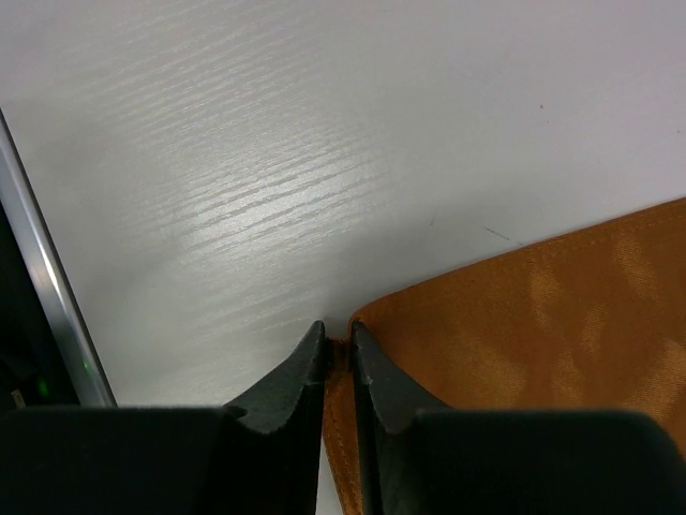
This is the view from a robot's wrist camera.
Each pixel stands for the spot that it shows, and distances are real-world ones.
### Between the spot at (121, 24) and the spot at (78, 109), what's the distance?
3.5 cm

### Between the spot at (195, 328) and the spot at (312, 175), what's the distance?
7.2 cm

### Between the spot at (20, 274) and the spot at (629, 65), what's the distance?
23.1 cm

